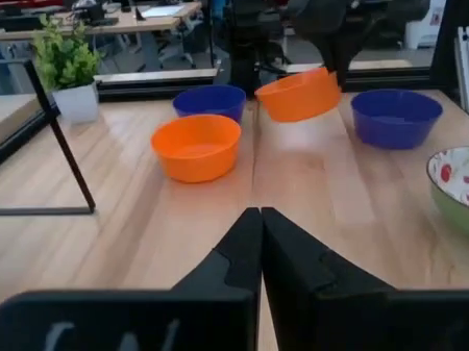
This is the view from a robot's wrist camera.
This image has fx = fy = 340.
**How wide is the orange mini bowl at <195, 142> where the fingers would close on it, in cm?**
11.2

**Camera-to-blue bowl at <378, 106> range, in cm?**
51.6

